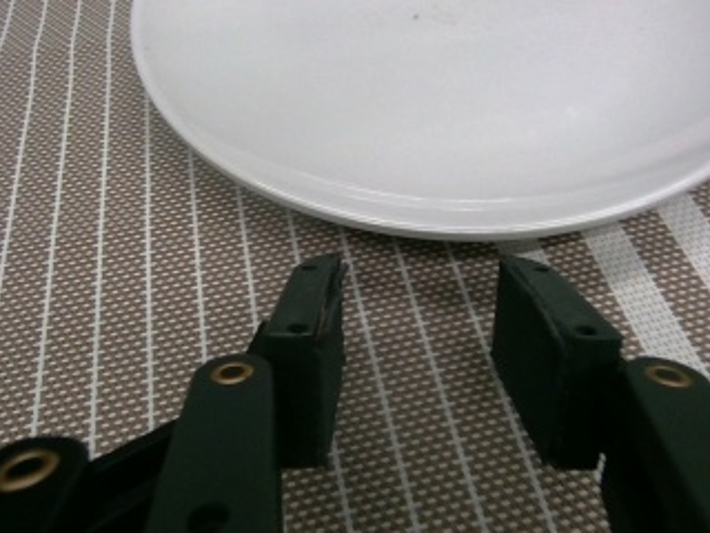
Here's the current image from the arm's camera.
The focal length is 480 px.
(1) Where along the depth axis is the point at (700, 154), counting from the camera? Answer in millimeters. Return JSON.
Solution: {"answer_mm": 112}
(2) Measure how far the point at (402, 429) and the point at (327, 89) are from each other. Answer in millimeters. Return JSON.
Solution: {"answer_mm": 102}
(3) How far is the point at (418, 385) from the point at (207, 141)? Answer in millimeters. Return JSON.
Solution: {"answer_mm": 79}
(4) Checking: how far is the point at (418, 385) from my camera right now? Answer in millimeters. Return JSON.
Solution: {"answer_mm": 108}
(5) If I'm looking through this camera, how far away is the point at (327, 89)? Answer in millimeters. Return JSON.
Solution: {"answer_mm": 149}
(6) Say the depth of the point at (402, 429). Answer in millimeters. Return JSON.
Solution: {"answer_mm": 103}
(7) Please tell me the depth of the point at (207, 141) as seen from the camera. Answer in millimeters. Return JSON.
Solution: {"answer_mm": 122}
